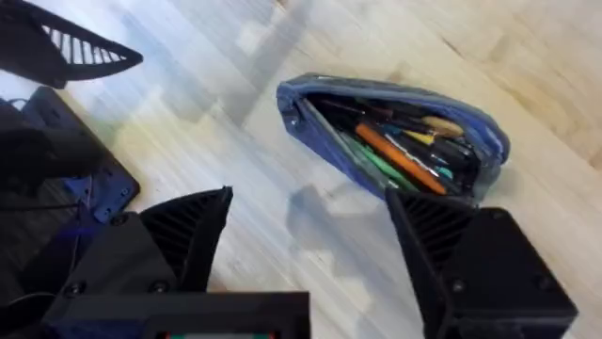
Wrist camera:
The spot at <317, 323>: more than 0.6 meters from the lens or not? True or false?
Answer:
False
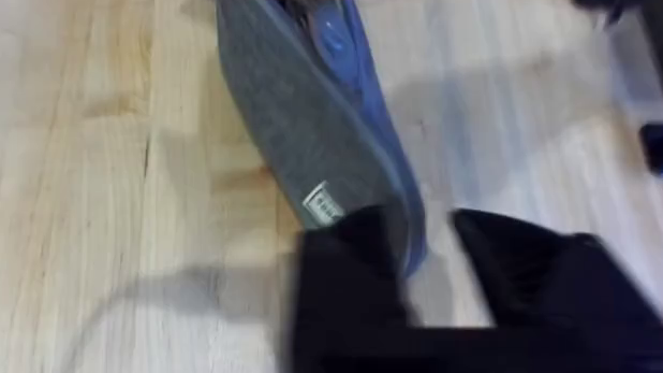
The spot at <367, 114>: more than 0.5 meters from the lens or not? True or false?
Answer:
False
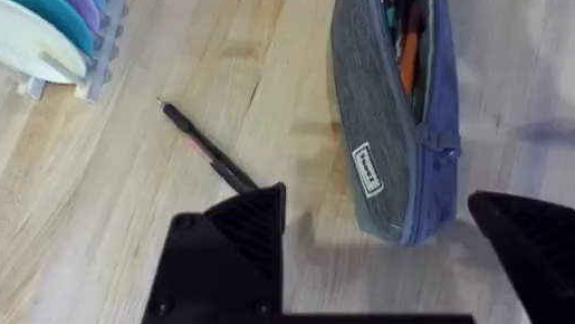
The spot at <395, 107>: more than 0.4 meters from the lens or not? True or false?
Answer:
False
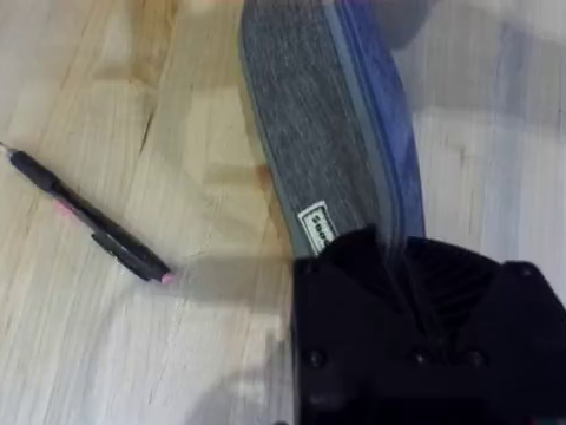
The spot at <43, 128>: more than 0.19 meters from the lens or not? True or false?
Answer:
True
